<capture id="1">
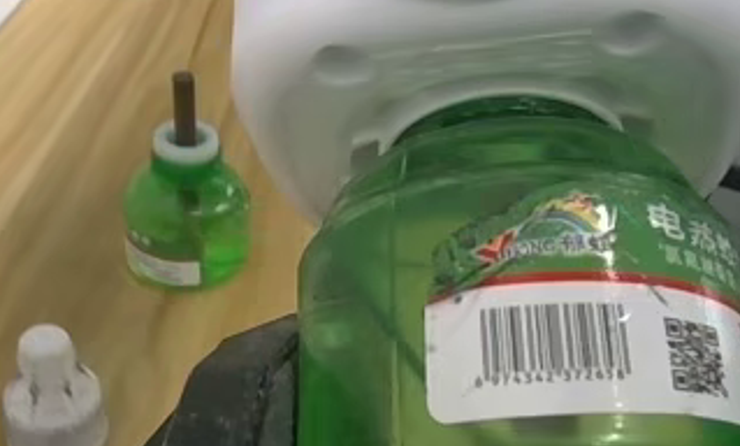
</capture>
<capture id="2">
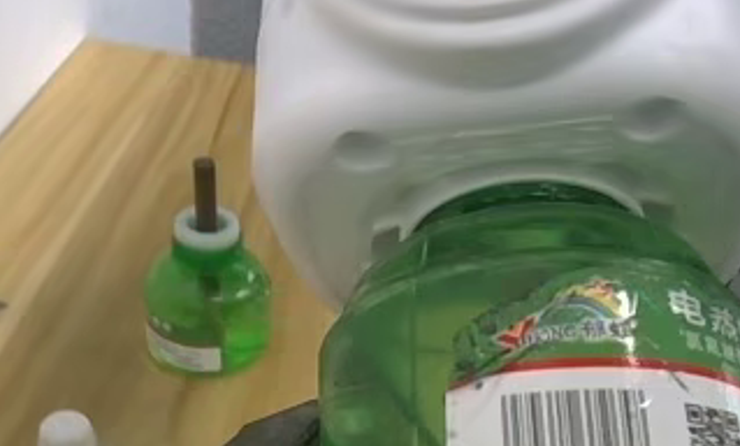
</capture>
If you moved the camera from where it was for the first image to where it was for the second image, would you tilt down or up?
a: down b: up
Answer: b
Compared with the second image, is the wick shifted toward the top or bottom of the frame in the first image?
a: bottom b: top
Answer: b
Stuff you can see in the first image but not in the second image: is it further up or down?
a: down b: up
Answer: a
